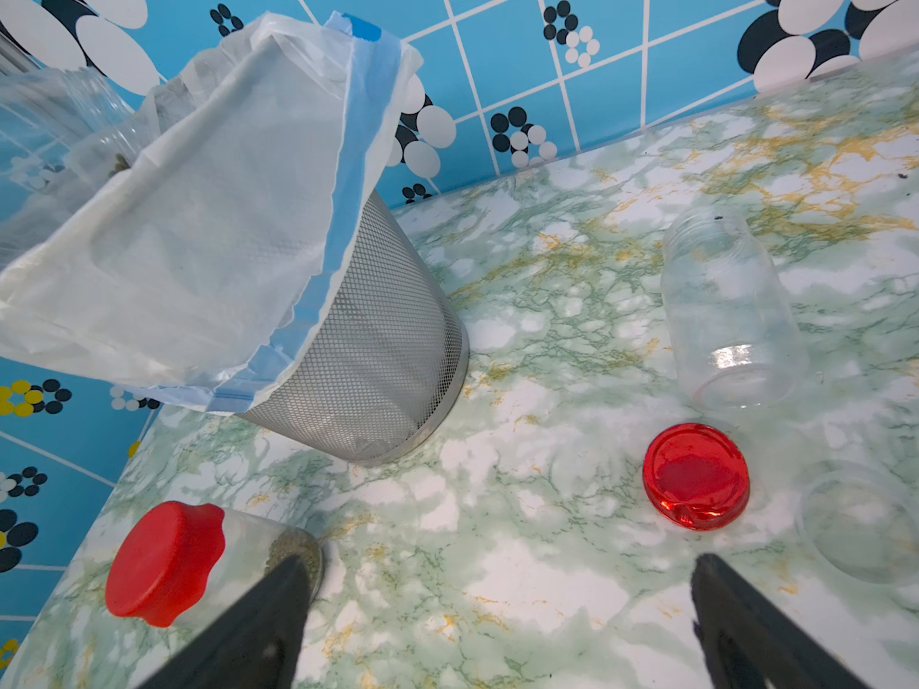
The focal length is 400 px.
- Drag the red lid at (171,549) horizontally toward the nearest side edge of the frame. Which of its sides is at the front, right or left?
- left
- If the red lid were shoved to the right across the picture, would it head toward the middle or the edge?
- the middle
